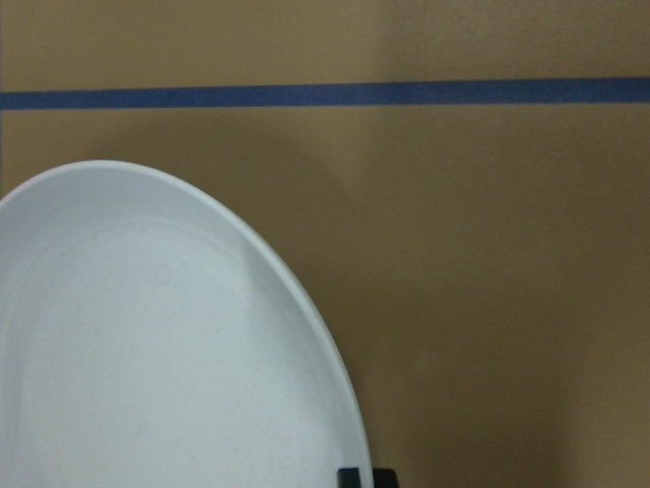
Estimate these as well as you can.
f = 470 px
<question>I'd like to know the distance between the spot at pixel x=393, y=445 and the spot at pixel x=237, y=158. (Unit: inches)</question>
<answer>6.2 inches</answer>
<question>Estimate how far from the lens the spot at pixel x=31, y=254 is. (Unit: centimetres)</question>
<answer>21.5 centimetres</answer>
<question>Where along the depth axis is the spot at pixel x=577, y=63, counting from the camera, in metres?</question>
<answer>0.192 metres</answer>
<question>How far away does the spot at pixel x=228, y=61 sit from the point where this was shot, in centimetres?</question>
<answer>23.1 centimetres</answer>
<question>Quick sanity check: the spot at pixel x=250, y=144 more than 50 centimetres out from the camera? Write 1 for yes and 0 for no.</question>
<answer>0</answer>
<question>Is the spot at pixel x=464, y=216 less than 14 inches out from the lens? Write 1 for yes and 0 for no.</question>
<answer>1</answer>
